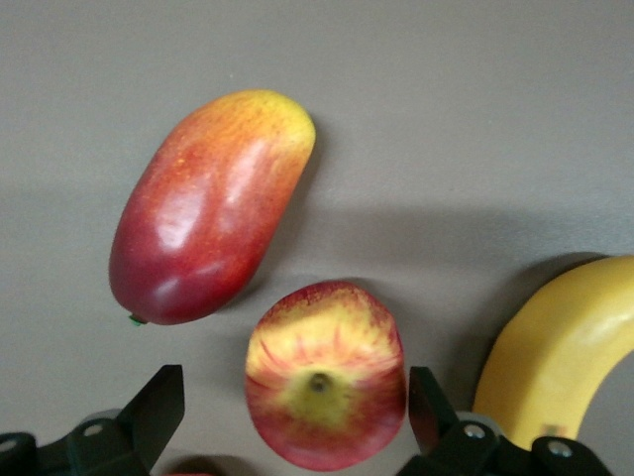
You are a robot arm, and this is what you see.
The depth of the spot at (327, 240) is 0.204 metres.
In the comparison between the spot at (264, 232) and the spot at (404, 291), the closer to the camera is the spot at (264, 232).
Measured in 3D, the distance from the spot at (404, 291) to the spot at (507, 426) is 0.075 metres.
